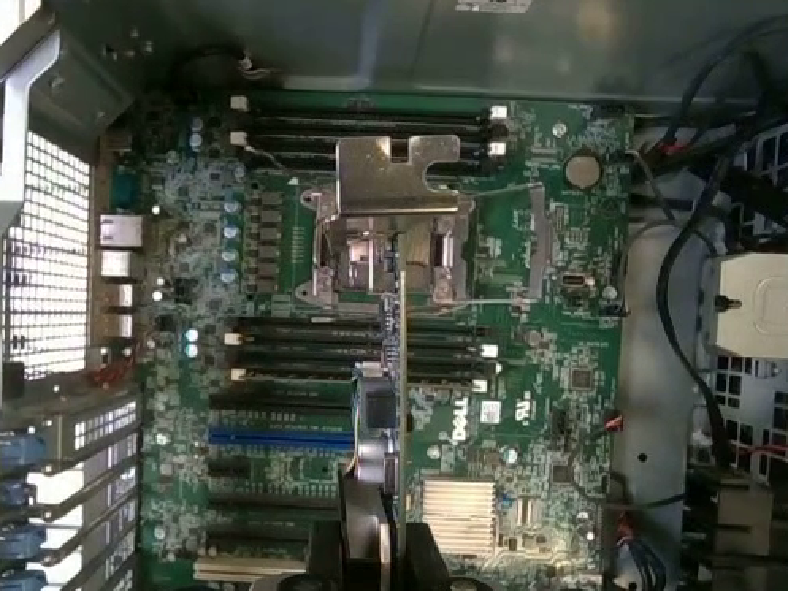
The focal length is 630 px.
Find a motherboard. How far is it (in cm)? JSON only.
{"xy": [263, 290], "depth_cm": 36.8}
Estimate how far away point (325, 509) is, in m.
0.376
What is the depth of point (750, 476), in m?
0.330
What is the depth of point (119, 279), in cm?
35.5
